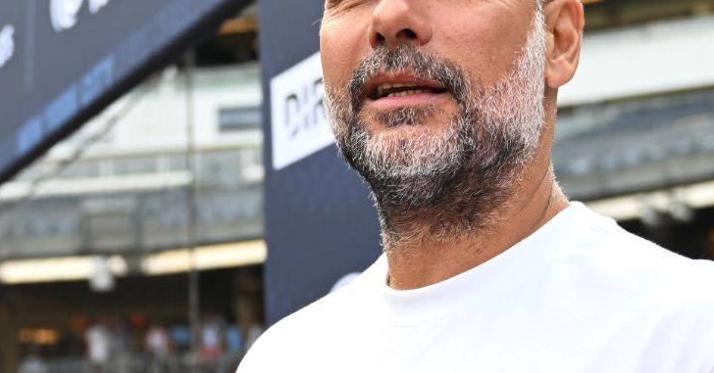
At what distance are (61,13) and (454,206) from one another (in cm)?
269

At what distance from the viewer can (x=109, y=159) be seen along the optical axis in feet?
53.7

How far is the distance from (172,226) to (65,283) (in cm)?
397

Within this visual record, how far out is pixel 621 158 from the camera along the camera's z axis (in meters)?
18.7

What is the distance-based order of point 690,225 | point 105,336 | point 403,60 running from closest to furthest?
1. point 403,60
2. point 105,336
3. point 690,225

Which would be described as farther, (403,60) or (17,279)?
(17,279)

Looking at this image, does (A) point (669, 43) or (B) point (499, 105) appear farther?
(A) point (669, 43)

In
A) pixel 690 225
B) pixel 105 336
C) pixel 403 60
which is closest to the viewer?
pixel 403 60

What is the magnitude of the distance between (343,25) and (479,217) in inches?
9.1

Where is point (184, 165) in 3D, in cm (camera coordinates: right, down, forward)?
(-224, -27, 1575)

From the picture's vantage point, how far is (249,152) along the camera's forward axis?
15.9 metres

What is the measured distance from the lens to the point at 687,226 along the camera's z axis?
19.7 meters

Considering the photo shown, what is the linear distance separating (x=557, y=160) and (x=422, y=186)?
17.8m

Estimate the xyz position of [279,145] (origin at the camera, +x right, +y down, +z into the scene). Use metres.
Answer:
(-0.16, -0.08, 2.46)

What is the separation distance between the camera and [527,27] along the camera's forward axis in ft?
3.84

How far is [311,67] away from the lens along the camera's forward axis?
2323mm

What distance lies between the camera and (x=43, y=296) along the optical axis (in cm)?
2128

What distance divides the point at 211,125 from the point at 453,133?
15.2 metres

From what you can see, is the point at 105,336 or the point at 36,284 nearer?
the point at 105,336

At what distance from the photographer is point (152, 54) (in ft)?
9.97

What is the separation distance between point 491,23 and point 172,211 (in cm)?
1698

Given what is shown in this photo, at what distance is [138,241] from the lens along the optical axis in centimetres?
1883

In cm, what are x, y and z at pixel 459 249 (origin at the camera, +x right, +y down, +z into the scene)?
(10, 6, 115)
